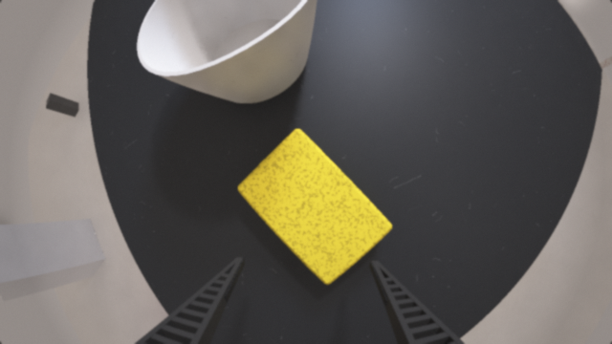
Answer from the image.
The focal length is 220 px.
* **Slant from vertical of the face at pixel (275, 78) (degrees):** 11
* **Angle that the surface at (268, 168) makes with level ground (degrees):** 0
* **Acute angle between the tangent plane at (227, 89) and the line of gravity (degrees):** 11
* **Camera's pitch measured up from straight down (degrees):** 8
